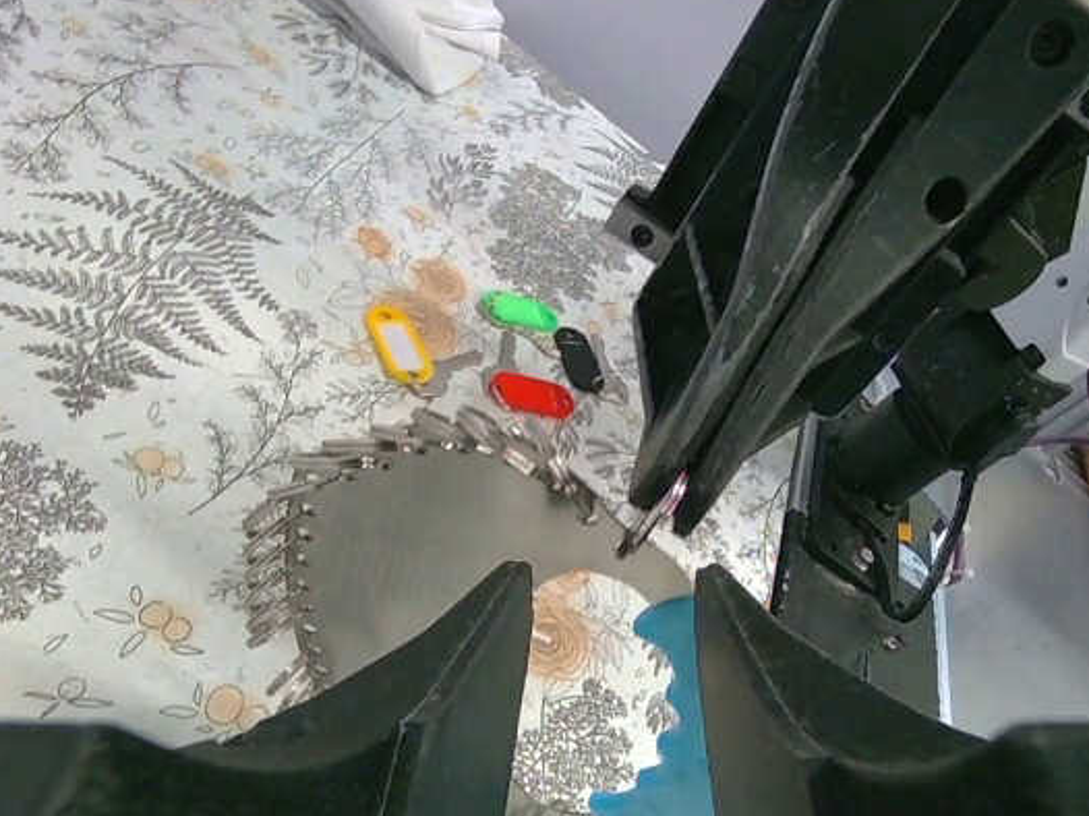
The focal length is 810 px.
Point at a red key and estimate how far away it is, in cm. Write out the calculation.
Pixel: (524, 394)
Edge pixels: (488, 387), (572, 402)
Apparent size = sqrt((572 - 488)^2 + (402 - 387)^2) = 85 px
Real size ≈ 4.6 cm
Depth = focal length * real size / apparent size = 810 * 4.6 / 85 = 43.8 cm
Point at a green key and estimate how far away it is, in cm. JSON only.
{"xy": [520, 311], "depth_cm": 44.7}
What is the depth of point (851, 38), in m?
0.15
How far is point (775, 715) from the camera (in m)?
0.08
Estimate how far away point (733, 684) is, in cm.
9.9
